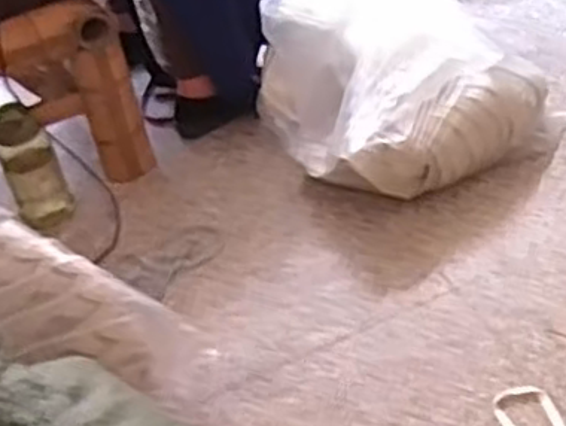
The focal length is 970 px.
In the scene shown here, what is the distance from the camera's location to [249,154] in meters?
1.67

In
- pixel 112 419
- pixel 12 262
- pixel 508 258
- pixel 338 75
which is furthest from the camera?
pixel 338 75

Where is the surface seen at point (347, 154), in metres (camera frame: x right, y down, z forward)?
(0.094, -0.085, 1.395)

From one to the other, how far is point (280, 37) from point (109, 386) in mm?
801

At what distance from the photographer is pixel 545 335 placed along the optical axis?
121.8 cm

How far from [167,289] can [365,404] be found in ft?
1.22

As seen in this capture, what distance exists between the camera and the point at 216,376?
49.01 inches

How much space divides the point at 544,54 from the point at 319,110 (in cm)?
49.6

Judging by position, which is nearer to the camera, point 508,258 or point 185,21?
point 508,258

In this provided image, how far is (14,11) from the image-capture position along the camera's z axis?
1.48m

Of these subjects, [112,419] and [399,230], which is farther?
[399,230]

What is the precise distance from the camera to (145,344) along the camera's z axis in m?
1.18

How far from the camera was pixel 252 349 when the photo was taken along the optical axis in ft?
4.26

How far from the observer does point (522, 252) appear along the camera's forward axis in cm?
135.0

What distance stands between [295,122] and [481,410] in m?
0.65

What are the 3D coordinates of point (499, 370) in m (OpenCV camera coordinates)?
(0.270, 0.196, 1.198)

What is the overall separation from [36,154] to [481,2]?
970mm

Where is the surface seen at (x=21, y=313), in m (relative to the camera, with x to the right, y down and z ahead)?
(-0.294, 0.113, 1.147)

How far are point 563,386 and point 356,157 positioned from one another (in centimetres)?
44.4

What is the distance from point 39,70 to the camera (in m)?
1.60

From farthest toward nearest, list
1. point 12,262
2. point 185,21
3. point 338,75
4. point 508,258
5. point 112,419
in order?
point 185,21, point 338,75, point 508,258, point 12,262, point 112,419

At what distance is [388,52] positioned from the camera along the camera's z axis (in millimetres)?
1529

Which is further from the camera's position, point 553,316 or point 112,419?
point 553,316
